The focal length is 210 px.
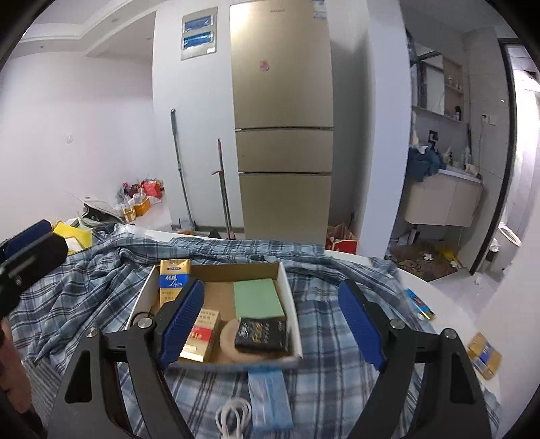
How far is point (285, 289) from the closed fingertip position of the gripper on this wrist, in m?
0.199

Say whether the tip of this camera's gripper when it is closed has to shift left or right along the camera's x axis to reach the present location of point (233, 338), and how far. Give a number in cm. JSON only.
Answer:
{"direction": "left", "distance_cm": 4.9}

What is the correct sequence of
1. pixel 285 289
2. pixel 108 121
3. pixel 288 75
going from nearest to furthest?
pixel 285 289 → pixel 288 75 → pixel 108 121

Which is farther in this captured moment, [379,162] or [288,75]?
[379,162]

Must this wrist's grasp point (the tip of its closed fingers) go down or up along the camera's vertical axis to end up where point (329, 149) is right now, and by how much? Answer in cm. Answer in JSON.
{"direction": "up", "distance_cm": 43.6}

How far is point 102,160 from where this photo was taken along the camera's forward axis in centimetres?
202.2

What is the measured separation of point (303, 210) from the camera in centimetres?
119.7

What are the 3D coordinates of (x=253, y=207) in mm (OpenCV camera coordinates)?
(-95, -106, 1235)

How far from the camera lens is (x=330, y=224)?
1674 mm

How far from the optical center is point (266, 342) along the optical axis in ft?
0.729

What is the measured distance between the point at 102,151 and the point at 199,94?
5.919ft

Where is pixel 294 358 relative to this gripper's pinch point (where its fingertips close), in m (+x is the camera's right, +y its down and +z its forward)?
(0.028, 0.117, 0.074)

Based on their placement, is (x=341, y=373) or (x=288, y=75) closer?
(x=341, y=373)

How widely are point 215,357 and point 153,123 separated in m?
3.609

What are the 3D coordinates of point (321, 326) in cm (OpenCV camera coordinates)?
(7.9, 15.2, 28.0)

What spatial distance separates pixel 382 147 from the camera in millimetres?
1004

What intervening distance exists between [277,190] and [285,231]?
10.53 inches

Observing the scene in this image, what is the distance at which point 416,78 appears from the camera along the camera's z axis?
39.60 inches

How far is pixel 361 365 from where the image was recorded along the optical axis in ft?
0.692

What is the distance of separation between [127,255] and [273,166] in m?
0.882

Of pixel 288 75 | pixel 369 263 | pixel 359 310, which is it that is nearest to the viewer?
pixel 359 310

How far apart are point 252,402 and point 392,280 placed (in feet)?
0.918

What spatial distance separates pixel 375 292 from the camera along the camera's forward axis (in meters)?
0.287

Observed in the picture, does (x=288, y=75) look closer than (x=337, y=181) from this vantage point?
Yes

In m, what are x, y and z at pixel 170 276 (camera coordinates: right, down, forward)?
(-0.167, 0.085, 0.315)

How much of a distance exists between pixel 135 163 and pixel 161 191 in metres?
0.642

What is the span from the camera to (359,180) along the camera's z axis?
1299mm
